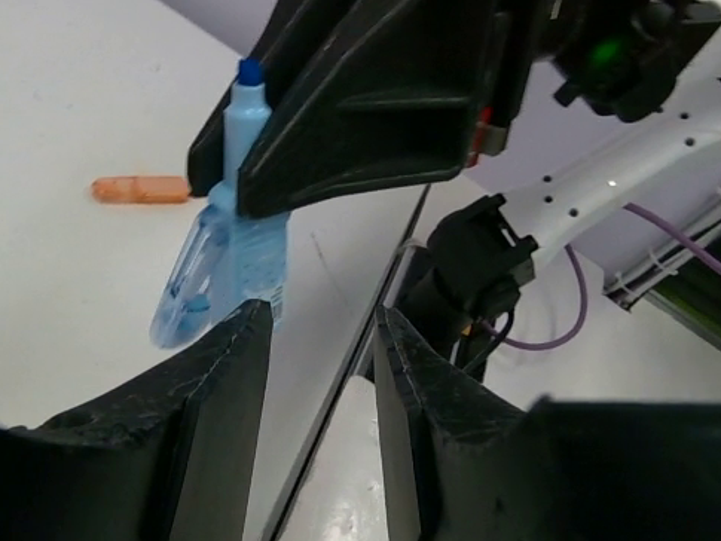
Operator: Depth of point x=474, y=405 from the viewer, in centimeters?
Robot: 8.4
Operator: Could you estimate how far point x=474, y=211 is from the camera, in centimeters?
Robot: 48.0
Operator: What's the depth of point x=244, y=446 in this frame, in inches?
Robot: 4.8
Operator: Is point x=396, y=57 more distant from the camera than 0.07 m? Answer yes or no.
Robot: Yes.
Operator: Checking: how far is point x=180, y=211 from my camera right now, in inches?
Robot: 20.6
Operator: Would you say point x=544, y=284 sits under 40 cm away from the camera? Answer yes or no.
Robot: No.
